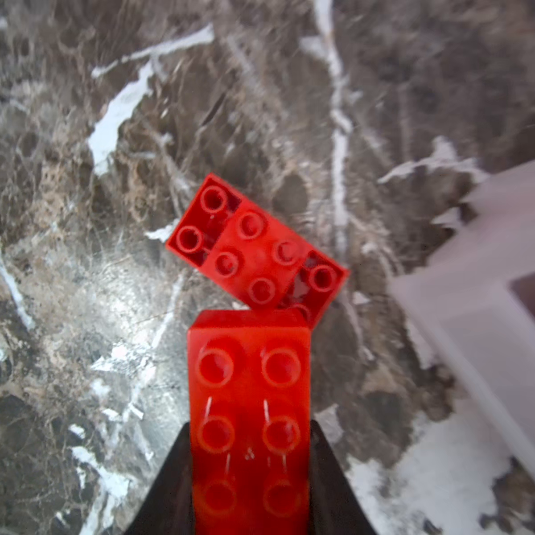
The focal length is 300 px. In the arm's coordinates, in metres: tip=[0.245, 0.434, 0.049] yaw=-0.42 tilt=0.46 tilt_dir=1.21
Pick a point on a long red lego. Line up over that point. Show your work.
Long red lego: at (249, 408)
Going straight down, the gripper lands at: (247, 438)
Error right in the image ≈ 0.001 m
Error up in the image ≈ 0.018 m
Image right, in the arm's axes = (cos(yaw), sin(yaw)) = (cos(-0.42), sin(-0.42)) = (0.913, -0.408)
Image up, in the arm's axes = (-sin(yaw), cos(yaw)) = (0.408, 0.913)
Move = error right * image right + error up * image up = 0.001 * (0.913, -0.408) + 0.018 * (0.408, 0.913) = (0.008, 0.016) m
New position = tip + move = (0.245, 0.434) + (0.008, 0.016) = (0.253, 0.450) m
Length of the move = sqrt(0.008^2 + 0.016^2) = 0.018 m
Lined up before moving (within 0.02 m)? 0.018 < 0.02, so yes
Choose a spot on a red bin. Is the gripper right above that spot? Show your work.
Red bin: at (469, 295)
Going straight down, the gripper lands at: (247, 438)
Error right in the image ≈ 0.064 m
Error up in the image ≈ 0.044 m
Image right, in the arm's axes = (cos(yaw), sin(yaw)) = (cos(-0.42), sin(-0.42)) = (0.913, -0.408)
Image up, in the arm's axes = (-sin(yaw), cos(yaw)) = (0.408, 0.913)
Move = error right * image right + error up * image up = 0.064 * (0.913, -0.408) + 0.044 * (0.408, 0.913) = (0.076, 0.014) m
New position = tip + move = (0.245, 0.434) + (0.076, 0.014) = (0.321, 0.448) m
Length of the move = sqrt(0.076^2 + 0.014^2) = 0.077 m
Lined up (within 0.02 m)? 0.077 >= 0.02, so no
